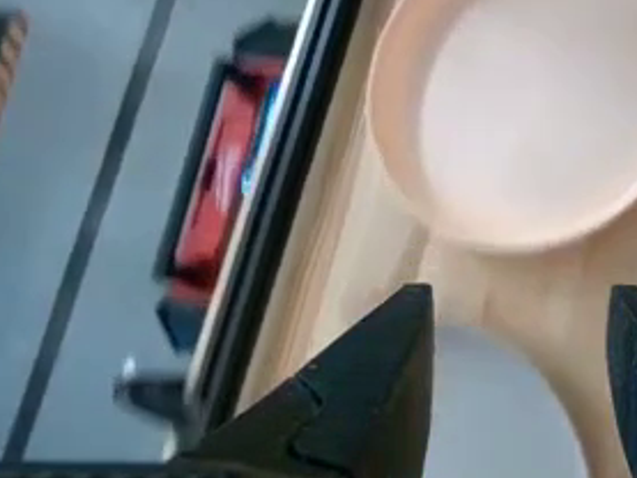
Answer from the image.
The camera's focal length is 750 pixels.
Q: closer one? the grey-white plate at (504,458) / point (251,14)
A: The grey-white plate at (504,458) is nearer the lens.
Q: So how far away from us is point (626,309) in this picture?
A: The depth is 0.09 metres.
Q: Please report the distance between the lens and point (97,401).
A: 1.84 metres from the camera.
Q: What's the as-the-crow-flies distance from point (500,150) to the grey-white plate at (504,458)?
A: They're about 0.16 metres apart.
